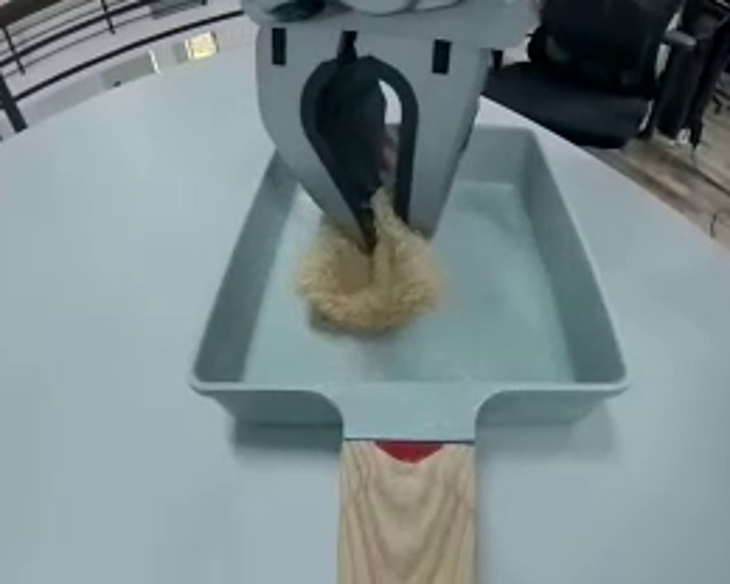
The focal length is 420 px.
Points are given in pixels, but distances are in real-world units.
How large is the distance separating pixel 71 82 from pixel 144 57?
16.44 inches

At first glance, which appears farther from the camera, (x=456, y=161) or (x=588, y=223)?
(x=588, y=223)

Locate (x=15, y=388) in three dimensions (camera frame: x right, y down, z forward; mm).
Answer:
(-192, 41, 194)

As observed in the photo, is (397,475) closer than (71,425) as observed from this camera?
Yes

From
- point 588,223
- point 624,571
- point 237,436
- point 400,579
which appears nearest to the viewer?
point 400,579

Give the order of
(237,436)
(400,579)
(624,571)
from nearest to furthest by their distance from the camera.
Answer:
(400,579)
(624,571)
(237,436)

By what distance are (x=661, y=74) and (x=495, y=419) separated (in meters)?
1.489

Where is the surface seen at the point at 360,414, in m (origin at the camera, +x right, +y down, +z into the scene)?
(-0.002, 0.037, 0.127)

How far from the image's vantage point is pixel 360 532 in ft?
0.312

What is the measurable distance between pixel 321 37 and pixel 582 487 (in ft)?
0.669

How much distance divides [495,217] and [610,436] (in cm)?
15.0

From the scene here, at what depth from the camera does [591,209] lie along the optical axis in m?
0.268

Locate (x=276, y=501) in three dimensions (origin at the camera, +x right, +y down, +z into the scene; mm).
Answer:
(-35, 77, 144)

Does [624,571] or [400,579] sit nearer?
[400,579]

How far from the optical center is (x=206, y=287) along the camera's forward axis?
23.3 cm

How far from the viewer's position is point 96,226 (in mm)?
295

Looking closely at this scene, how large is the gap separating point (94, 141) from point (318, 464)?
0.435m

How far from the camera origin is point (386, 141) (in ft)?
0.747

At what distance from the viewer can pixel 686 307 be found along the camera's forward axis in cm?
20.5

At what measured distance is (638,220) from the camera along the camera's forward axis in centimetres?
26.0

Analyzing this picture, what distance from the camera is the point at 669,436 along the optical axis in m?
0.151

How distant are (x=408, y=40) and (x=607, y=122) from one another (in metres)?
1.114

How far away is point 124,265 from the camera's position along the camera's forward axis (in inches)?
10.08
